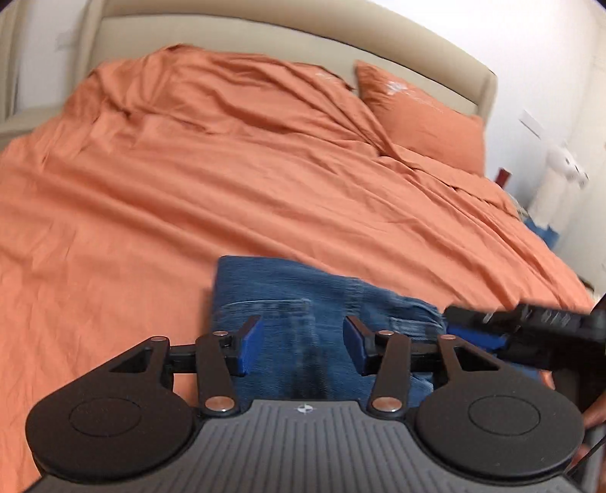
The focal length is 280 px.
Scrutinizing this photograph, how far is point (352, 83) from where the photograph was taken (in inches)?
38.30

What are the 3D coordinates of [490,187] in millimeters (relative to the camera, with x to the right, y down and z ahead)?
(712, -227, 890)

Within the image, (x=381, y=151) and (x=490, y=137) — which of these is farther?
(x=490, y=137)

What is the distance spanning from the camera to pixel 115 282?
220 millimetres

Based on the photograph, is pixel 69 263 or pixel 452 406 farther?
pixel 69 263

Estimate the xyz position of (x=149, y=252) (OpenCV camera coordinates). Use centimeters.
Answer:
(-15.8, 0.6, 26.0)

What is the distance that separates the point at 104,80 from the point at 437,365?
934mm

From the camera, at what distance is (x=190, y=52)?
65.4 cm

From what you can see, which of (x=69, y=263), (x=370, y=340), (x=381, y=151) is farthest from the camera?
(x=381, y=151)

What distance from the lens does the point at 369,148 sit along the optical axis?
2.393 feet

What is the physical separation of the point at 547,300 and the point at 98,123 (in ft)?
3.304

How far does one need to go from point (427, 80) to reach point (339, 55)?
1.451 ft

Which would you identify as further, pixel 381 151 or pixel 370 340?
pixel 381 151

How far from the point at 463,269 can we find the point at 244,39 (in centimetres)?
99.9

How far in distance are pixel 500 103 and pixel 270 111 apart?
1.440 metres

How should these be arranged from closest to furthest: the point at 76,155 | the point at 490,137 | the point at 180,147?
the point at 76,155 < the point at 180,147 < the point at 490,137

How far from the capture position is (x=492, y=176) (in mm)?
1483

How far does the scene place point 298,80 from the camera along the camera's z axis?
27.72 inches

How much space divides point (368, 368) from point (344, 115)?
780 millimetres

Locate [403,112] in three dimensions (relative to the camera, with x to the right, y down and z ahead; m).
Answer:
(0.361, -0.482, 0.892)

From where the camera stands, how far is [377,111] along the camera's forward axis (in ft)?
3.003

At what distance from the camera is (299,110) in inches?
27.28

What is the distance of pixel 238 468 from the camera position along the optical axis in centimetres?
4.0
